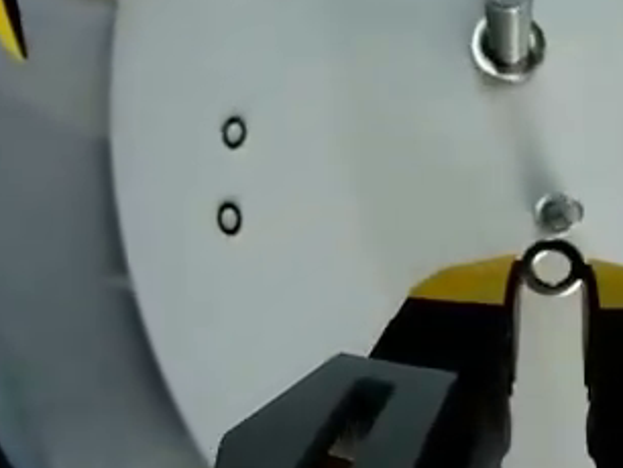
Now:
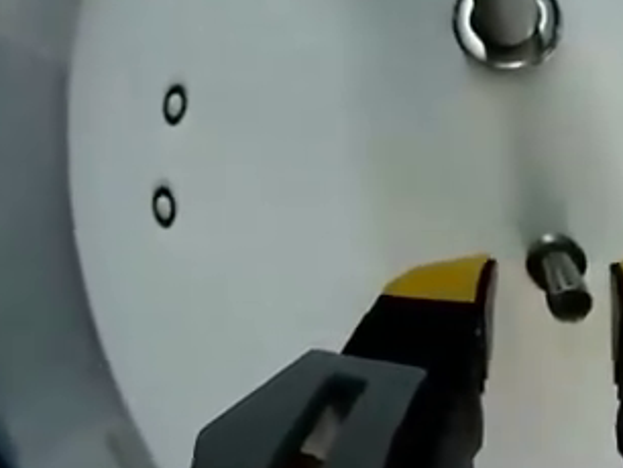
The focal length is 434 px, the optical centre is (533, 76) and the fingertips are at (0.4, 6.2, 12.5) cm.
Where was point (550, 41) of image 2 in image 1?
[539, 57]
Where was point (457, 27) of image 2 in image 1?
[470, 50]
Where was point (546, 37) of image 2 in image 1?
[536, 54]
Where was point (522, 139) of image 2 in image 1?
[525, 143]
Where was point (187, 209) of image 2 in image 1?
[251, 221]
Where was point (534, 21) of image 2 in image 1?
[527, 41]
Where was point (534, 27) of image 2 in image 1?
[528, 46]
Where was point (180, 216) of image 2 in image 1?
[245, 227]
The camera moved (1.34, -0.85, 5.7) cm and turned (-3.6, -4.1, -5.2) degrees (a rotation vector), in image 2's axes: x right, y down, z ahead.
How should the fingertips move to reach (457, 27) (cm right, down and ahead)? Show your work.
Same point in image 1: (470, 50)
Lens distortion: small
Without the rotation = (470, 50) rotated by (3.6, 4.1, 5.2) degrees = (505, 19)
Parallax in x = 505 − 457 = 48 px
Pixels from centre = 505 − 533 = -28 px
Depth = (focal length × move right − pixels from centre × move ahead) ÷ parallax = (434 × 1.34 − (-28) × 5.7) ÷ 48 = (581.56 − (-159.6)) ÷ 48 = 741.16 ÷ 48 = 15.4 cm
Right of the camera = (x − centre x) × depth ÷ focal length = (457 − 533) × 15.4 ÷ 434 = -2.7 cm
Down from the camera = (y − centre y) × depth ÷ focal length = (27 − 76) × 15.4 ÷ 434 = -1.7 cm
Offset = (right, down, depth) − fingertips = (-2.7, -1.7, 15.4) − (0.4, 6.2, 12.5) = (-3.1, -7.9, 2.9) cm
If I closed now, would that point be between the fingertips? no
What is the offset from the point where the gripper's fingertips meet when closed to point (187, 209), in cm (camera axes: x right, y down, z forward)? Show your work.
Same point in image 1: (251, 221)
Lens distortion: too large to triangulate
Estimated depth ≈ 13.7 cm
Right of the camera ≈ -15.1 cm
Down from the camera ≈ 5.8 cm
Offset = (right, down, depth) − fingertips = (-15.1, 5.8, 13.7) − (0.4, 6.2, 12.5) = (-15.5, -0.4, 1.2) cm
If I closed now, would that point be between the fingertips? no
